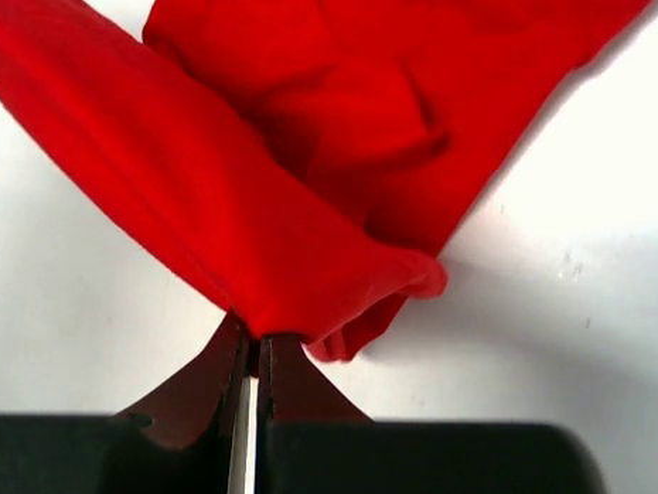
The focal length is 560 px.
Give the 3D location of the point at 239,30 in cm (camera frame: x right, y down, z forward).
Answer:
(-5.3, -12.8, 32.7)

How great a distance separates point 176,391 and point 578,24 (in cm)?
21.9

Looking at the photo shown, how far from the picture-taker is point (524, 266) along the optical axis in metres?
0.26

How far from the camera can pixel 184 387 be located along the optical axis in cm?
8.7

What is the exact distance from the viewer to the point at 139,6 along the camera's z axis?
1.241 ft

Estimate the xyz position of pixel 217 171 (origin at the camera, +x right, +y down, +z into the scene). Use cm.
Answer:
(-3.2, -2.1, 15.5)

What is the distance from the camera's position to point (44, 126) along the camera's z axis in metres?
0.17

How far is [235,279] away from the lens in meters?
0.14

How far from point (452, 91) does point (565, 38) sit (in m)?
0.05

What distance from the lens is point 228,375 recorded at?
0.305 feet

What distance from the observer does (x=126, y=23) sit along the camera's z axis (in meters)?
0.39

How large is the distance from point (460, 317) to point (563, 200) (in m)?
0.07

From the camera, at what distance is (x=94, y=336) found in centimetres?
44.5

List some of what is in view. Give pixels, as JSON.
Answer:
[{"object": "cloth", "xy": [258, 122]}]

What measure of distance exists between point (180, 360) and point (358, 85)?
0.23 m

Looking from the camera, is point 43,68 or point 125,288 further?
point 125,288

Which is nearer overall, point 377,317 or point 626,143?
point 626,143

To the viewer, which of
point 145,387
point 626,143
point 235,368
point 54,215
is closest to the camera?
point 235,368
